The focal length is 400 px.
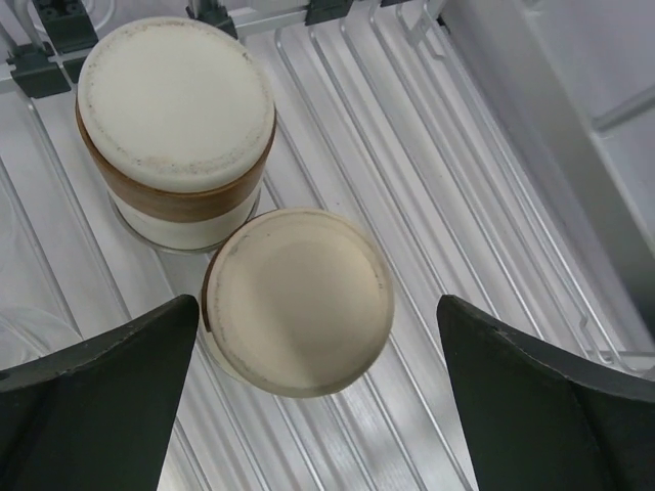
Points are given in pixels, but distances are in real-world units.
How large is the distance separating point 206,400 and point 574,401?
0.692ft

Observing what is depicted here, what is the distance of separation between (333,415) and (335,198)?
14.4 cm

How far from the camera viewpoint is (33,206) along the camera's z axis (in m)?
0.23

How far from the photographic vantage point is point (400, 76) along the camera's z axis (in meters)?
0.32

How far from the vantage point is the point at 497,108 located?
345mm

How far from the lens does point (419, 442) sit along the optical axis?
0.26 m

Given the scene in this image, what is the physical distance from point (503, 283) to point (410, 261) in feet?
0.26

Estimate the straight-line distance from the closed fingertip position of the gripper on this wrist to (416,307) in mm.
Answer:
147

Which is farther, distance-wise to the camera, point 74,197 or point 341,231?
point 74,197

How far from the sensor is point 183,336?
13.5cm

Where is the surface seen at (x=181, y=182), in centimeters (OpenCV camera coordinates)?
(-4.8, -2.2, 13.2)

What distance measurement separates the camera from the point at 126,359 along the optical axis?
98mm

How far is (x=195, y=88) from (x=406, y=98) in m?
0.22

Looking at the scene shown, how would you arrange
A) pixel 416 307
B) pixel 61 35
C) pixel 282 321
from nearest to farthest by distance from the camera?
pixel 282 321 < pixel 61 35 < pixel 416 307

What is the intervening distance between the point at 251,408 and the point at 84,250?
0.445 feet

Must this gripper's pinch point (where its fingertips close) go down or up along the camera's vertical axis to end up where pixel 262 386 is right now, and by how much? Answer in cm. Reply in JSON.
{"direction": "down", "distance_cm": 2.3}

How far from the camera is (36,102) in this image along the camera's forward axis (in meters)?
0.24

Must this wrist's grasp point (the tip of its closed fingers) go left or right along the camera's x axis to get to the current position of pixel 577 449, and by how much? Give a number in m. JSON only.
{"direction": "right", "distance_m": 0.045}

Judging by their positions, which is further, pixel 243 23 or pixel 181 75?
pixel 243 23

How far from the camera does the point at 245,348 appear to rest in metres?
0.13

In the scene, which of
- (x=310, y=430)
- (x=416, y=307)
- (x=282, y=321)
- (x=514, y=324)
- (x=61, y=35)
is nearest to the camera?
(x=282, y=321)

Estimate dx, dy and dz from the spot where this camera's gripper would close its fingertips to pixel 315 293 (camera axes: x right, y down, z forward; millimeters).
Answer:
(0, -5, -15)

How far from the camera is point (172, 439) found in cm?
22.4

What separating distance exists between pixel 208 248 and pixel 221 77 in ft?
0.29

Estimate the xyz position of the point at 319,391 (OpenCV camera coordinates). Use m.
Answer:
(-0.002, 0.046, 0.130)

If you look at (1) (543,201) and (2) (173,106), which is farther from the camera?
(1) (543,201)

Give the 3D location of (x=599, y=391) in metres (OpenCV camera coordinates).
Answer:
(0.044, 0.023, 0.064)
